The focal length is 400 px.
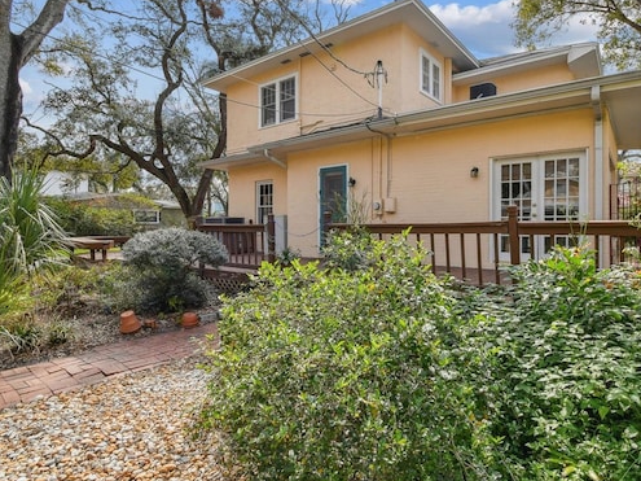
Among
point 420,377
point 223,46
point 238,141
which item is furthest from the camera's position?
point 223,46

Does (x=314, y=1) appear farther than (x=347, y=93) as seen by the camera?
Yes

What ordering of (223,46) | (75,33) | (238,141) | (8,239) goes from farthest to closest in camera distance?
(223,46) → (75,33) → (238,141) → (8,239)

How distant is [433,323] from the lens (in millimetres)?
2205

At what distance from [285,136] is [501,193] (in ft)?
20.2

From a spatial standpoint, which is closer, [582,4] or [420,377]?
[420,377]

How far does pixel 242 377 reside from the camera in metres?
2.21

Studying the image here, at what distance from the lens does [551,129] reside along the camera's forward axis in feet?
19.8

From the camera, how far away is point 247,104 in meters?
12.0

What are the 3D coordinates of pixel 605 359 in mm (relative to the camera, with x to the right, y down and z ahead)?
(1447, 603, 1991)

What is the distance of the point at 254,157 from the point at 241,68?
9.46ft

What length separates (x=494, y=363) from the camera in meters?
2.13

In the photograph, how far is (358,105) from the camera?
31.2 feet

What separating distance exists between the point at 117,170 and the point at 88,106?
180 inches

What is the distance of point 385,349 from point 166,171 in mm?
17975

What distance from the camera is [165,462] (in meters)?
2.59

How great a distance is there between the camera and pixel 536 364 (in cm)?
231

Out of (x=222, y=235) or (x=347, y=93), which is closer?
(x=222, y=235)

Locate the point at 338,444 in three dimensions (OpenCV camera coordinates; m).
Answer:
(0.09, 0.92, 1.85)

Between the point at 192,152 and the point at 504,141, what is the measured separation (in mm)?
16104

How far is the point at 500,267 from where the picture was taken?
11.6 ft

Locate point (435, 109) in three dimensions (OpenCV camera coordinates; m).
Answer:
(1.95, -2.21, 6.64)

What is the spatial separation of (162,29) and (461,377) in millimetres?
19248
